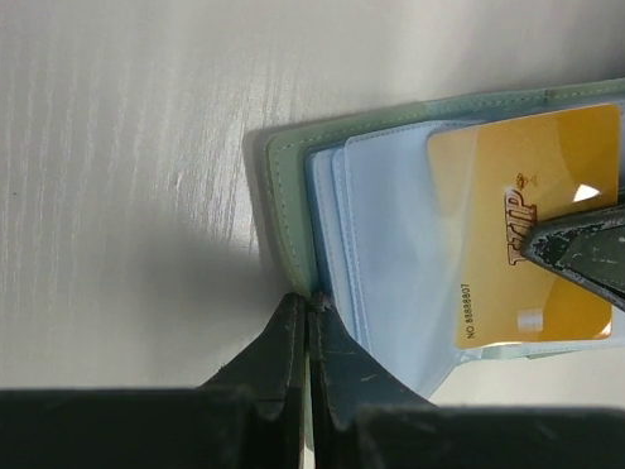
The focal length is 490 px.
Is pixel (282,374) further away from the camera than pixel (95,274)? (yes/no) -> no
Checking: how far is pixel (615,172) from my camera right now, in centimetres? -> roughly 15.3 centimeters
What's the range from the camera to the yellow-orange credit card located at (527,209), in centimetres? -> roughly 16.0 centimeters
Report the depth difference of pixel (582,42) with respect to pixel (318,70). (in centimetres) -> roughly 4.9 centimeters
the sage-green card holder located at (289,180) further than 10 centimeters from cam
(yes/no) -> yes
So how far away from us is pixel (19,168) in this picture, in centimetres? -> roughly 10.7 centimeters
